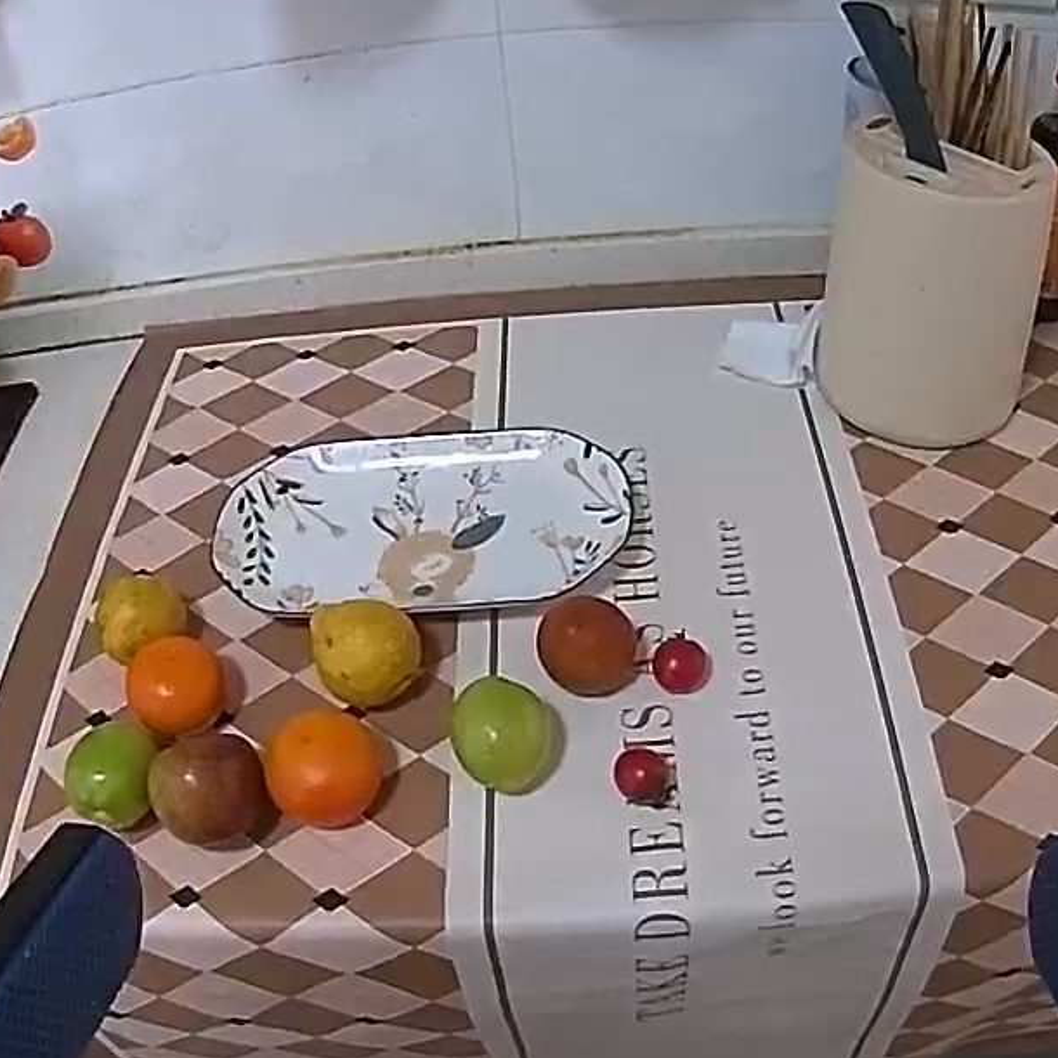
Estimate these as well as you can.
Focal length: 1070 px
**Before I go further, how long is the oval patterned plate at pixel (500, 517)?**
about 27.8 cm

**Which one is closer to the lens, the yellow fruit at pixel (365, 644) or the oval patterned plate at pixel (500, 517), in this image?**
the yellow fruit

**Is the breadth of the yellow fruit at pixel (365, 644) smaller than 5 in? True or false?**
true

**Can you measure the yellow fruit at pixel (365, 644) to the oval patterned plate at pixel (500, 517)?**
about 15.5 cm

